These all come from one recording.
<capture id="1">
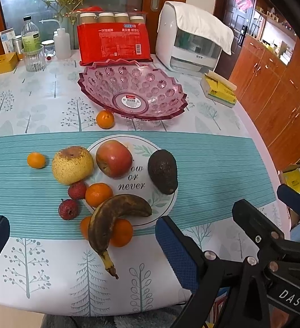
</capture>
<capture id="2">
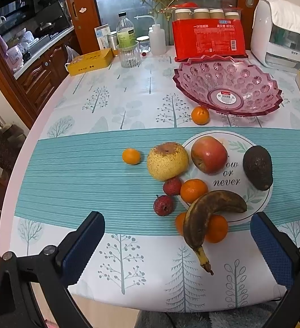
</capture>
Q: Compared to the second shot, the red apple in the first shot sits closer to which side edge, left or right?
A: left
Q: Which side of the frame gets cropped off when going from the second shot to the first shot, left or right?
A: left
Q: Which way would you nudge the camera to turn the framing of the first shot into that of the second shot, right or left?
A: left
